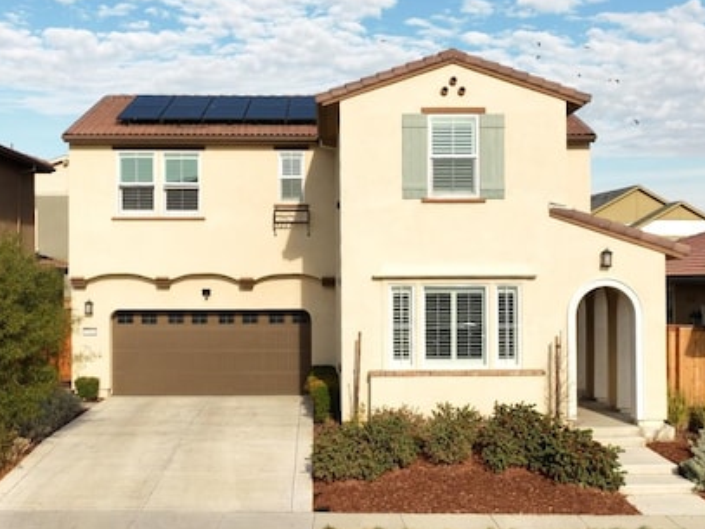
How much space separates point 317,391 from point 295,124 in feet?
20.9

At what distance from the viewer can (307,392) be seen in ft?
62.8

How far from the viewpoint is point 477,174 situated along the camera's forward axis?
49.0ft

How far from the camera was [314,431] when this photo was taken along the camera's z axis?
51.0 ft

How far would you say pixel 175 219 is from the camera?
62.6 feet

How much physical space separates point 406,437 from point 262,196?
7602 millimetres

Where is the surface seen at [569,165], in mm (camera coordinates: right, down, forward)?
(4905, -2237, 19879)

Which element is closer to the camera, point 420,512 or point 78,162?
point 420,512

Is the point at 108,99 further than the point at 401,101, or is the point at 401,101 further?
the point at 108,99

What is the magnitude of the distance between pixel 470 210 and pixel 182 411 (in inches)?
273

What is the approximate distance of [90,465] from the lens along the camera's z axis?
13649mm

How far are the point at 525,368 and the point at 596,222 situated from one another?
2.82m

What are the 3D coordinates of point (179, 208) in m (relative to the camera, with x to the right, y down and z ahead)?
(-3.71, -1.19, 19.20)

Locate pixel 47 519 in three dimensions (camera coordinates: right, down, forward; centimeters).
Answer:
(-380, 318, 1127)

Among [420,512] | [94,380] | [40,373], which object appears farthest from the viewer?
[94,380]

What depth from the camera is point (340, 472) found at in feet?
41.9

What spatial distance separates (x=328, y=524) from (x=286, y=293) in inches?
343

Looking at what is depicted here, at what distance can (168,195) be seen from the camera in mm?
19147

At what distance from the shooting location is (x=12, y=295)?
43.6 feet

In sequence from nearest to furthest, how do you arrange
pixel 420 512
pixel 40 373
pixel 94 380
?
pixel 420 512 → pixel 40 373 → pixel 94 380

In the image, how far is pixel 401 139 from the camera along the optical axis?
49.0ft

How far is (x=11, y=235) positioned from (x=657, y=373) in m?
11.0
